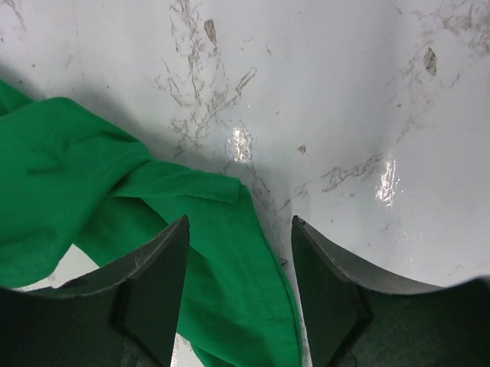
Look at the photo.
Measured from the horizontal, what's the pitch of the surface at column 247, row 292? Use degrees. 15
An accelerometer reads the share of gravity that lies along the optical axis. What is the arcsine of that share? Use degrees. 66
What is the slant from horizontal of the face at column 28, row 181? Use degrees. 33
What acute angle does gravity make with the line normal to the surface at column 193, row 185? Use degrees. 56
